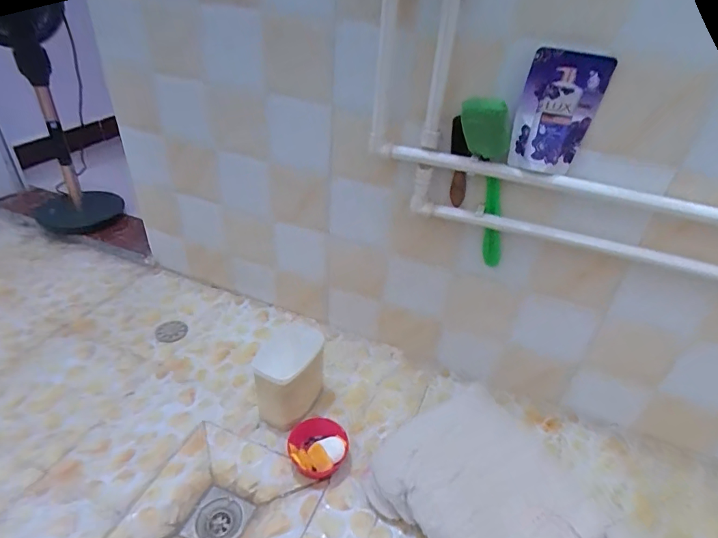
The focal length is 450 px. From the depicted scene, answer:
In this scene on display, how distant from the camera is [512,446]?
0.85 meters

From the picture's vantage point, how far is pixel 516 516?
2.405 ft

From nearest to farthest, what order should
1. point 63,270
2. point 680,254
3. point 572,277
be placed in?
point 680,254 → point 572,277 → point 63,270

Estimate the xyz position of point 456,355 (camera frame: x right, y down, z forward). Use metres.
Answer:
(0.232, 0.206, 1.068)

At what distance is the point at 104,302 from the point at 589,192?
115.9 cm

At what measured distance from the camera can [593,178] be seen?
0.73 m

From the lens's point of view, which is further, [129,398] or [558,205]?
[129,398]

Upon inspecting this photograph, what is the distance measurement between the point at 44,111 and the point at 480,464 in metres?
1.39

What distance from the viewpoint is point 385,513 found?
2.628 feet

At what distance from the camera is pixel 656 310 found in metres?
0.81

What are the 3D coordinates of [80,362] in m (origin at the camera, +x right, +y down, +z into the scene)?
(-0.628, 0.212, 1.010)

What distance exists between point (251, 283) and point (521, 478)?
2.532 feet

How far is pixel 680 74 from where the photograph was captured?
2.015 feet

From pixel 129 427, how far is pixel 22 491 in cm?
18.9

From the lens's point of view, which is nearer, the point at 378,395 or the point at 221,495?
the point at 221,495

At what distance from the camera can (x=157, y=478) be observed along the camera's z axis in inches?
32.69

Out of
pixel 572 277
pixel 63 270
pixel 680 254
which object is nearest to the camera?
pixel 680 254

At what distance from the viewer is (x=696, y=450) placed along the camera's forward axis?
948 millimetres

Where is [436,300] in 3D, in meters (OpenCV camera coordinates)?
(0.186, 0.075, 1.084)

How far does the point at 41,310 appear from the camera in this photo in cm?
114.4

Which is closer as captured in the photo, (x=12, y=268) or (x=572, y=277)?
(x=572, y=277)

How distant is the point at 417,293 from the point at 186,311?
0.60 meters

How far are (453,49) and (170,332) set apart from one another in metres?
0.89
